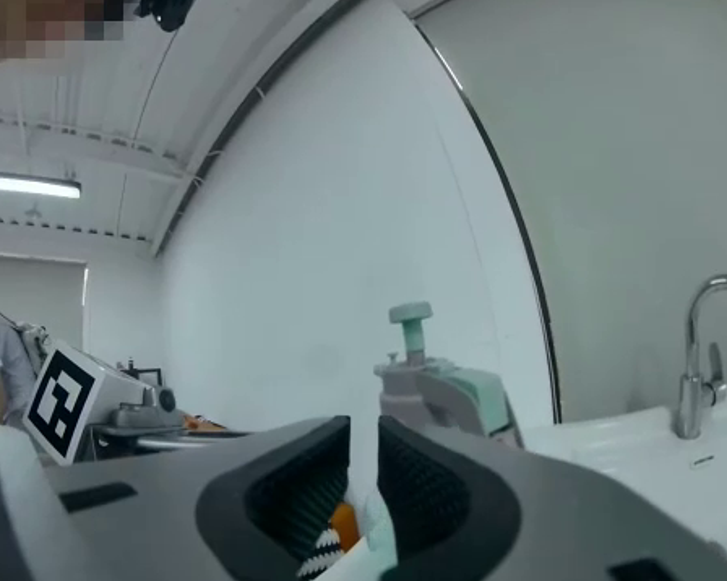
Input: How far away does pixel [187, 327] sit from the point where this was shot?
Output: 184.6 centimetres.
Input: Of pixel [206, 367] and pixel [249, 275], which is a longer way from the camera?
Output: Pixel [206, 367].
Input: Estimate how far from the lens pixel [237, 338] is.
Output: 119.2 centimetres.
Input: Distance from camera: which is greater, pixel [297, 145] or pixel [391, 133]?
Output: Pixel [297, 145].
